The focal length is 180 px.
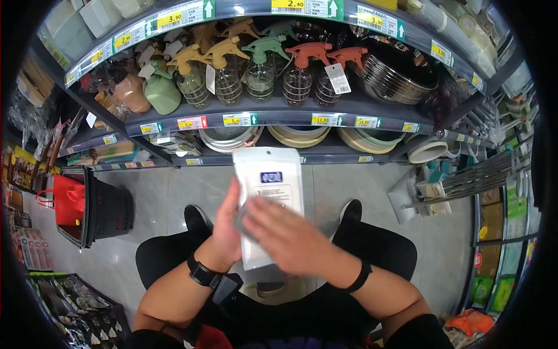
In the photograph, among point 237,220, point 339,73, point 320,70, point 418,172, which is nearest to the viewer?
point 237,220

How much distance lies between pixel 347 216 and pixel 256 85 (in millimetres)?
725

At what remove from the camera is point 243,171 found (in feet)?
0.97

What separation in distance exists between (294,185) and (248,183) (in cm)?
9.2

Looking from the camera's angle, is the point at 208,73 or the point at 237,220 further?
the point at 208,73

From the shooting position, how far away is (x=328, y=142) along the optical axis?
2.606 ft

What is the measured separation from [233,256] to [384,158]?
93.6cm

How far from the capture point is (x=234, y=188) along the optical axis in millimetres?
283

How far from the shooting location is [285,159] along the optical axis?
0.34 m

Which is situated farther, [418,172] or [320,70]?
[418,172]

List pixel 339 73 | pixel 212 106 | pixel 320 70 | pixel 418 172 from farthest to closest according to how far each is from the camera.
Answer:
pixel 418 172 → pixel 212 106 → pixel 320 70 → pixel 339 73

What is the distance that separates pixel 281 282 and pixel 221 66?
1054mm

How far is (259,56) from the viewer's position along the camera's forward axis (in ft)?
1.10

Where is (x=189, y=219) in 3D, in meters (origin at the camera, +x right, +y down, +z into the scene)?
(-0.434, 0.267, 0.814)

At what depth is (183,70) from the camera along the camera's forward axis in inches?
13.29

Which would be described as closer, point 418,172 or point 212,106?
point 212,106

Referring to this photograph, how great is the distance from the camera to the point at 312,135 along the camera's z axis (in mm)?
676

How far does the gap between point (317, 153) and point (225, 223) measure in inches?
26.32

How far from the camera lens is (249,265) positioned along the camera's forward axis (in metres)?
0.28

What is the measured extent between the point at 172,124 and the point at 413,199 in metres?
1.27

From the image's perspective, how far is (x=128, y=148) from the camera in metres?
0.74

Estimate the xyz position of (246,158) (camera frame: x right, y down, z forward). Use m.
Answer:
(-0.049, -0.016, 0.306)

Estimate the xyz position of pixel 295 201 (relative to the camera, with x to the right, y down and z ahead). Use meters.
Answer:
(0.040, 0.065, 0.336)
